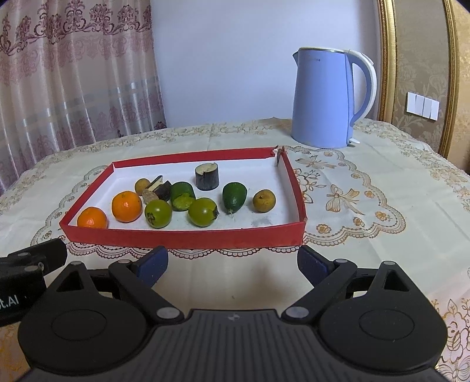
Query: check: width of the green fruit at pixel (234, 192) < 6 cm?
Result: Yes
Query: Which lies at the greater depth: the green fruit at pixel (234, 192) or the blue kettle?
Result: The blue kettle
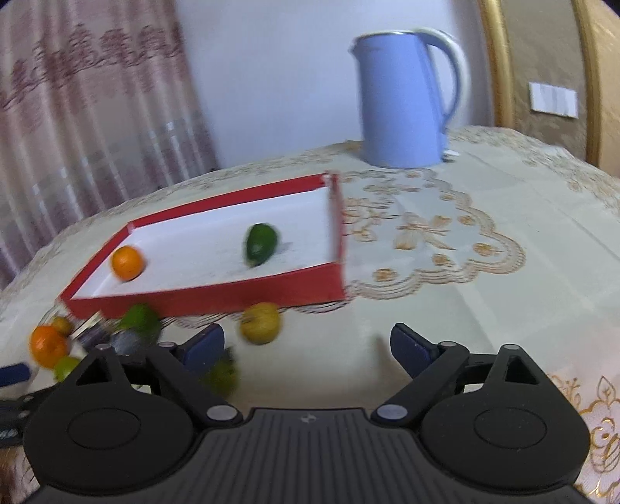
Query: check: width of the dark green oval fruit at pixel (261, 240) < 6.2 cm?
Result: Yes
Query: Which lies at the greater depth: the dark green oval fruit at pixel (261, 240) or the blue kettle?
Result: The blue kettle
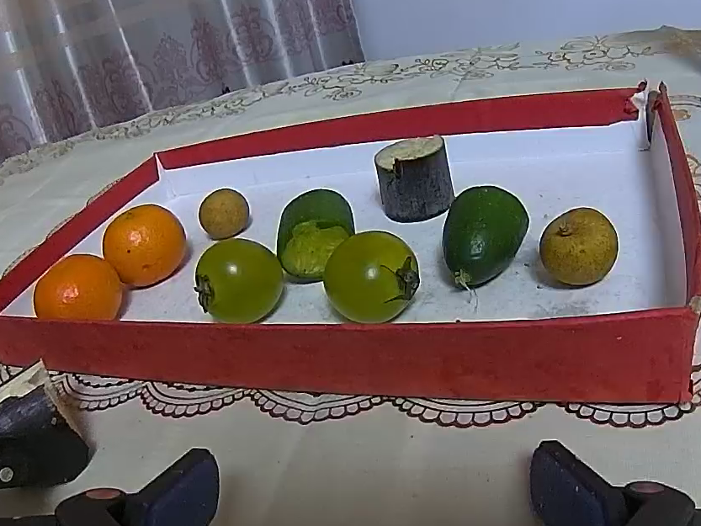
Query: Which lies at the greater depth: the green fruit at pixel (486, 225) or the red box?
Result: The green fruit
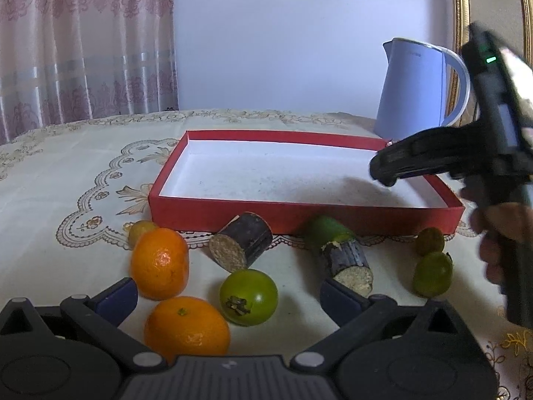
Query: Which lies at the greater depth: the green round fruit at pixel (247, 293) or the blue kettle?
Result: The blue kettle
